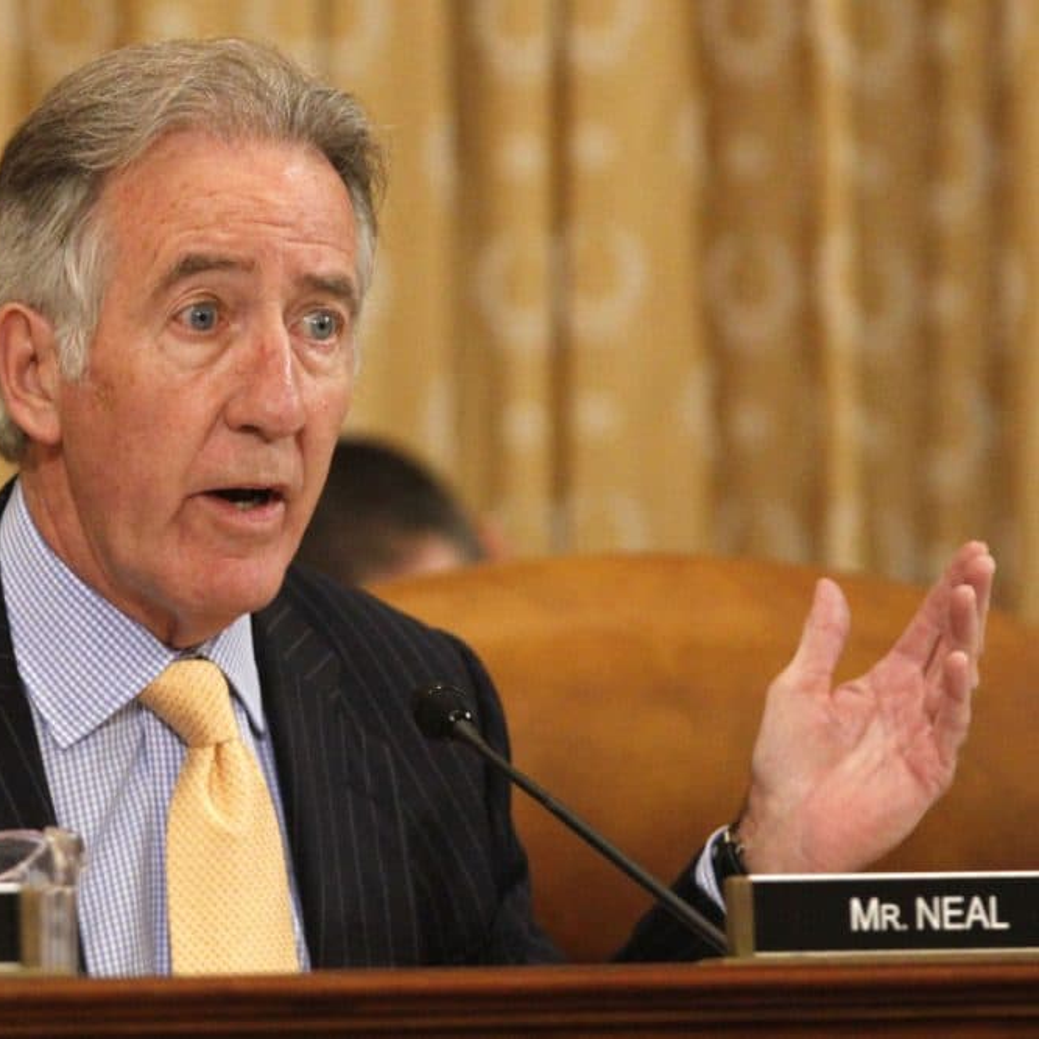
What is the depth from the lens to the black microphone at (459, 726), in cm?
354.4
